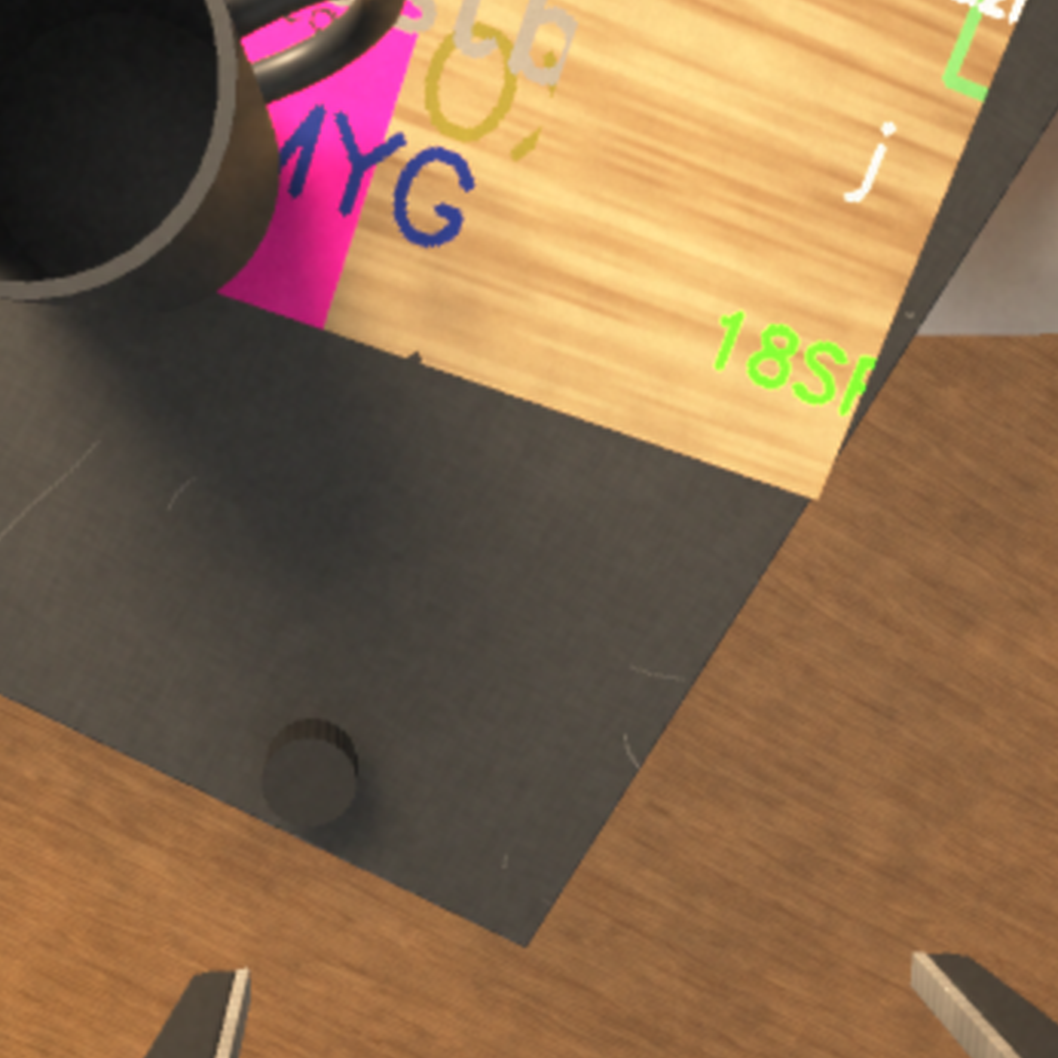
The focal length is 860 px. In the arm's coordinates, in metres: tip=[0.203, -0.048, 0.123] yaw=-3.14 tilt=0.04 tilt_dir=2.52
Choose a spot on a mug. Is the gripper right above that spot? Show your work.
Mug: pixel (44, 65)
Going straight down, the gripper lands at: (470, 655)
Offset right in the image ≈ -0.110 m
Offset up in the image ≈ 0.159 m
Image right, in the arm's axes = (cos(yaw), sin(yaw)) = (cos(-3.14), sin(-3.14)) = (-1.000, -0.002)
Image up, in the arm's axes = (-sin(yaw), cos(yaw)) = (0.002, -1.000)
Move = offset right · image right + offset up · image up = -0.110 · (-1.000, -0.002) + 0.159 · (0.002, -1.000) = (0.110, -0.159) m
Goal = tip + move = (0.203, -0.048) + (0.110, -0.159) = (0.313, -0.207) m
Length of the move = √(0.110² + (-0.159)²) = 0.193 m
Lined up (within 0.02 m)? 0.193 ≥ 0.02, so no
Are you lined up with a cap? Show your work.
Cap: pixel (310, 772)
Going straight down, the gripper lands at: (470, 655)
Offset right in the image ≈ -0.047 m
Offset up in the image ≈ -0.029 m
Image right, in the arm's axes = (cos(yaw), sin(yaw)) = (cos(-3.14), sin(-3.14)) = (-1.000, -0.002)
Image up, in the arm's axes = (-sin(yaw), cos(yaw)) = (0.002, -1.000)
Move = offset right · image right + offset up · image up = -0.047 · (-1.000, -0.002) + (-0.029) · (0.002, -1.000) = (0.047, 0.029) m
Goal = tip + move = (0.203, -0.048) + (0.047, 0.029) = (0.250, -0.019) m
Length of the move = √(0.047² + 0.029²) = 0.055 m
Lined up (within 0.02 m)? 0.055 ≥ 0.02, so no
